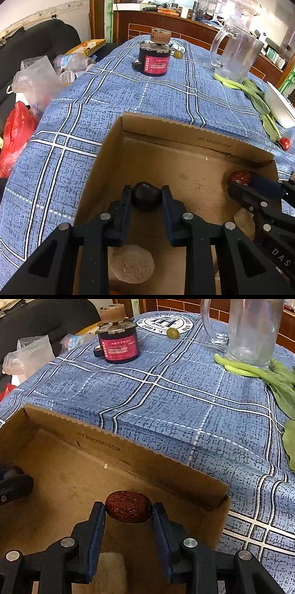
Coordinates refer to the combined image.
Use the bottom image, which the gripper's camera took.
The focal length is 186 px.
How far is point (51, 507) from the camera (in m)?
0.144
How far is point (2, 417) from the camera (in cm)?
21.2
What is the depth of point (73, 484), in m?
0.153
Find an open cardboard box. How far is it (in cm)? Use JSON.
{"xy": [159, 468], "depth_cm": 12.0}
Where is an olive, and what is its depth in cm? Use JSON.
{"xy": [172, 332], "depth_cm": 27.3}
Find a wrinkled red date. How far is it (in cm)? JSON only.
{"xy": [128, 506], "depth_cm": 11.2}
